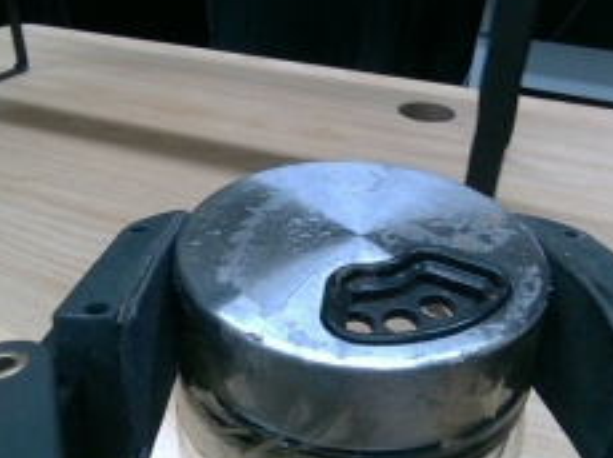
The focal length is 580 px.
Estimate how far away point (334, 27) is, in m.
2.204
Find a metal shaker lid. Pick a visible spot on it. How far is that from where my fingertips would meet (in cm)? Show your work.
Where the fingertips would meet: at (343, 246), depth ≈ 11.2 cm
Metal shaker lid: at (363, 272), depth ≈ 7.9 cm
Forward = object depth - fingertip depth = 7.9 - 11.2 = -3.3 cm
Right of the fingertips ≈ 0.0 cm
Down from the fingertips ≈ 0.2 cm
Straight-line distance = √(forward² + right² + down²) = √((-3.3)² + 0.0² + 0.2²) = 3.3 cm
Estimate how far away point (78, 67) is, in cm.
58.4
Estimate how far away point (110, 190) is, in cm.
36.6
